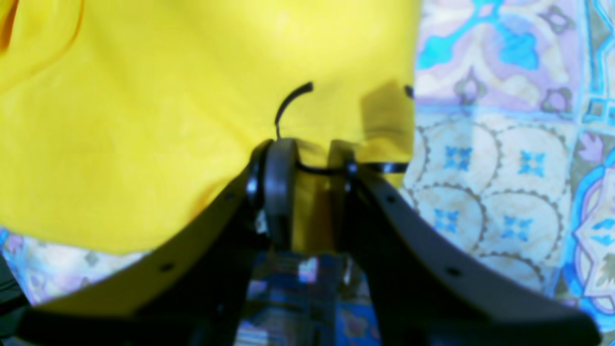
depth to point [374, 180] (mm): 91
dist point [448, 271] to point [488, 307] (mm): 11
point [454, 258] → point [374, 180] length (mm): 37
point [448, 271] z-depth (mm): 56
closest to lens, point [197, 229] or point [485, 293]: point [485, 293]
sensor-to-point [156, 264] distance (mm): 58
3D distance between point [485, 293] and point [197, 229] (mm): 67
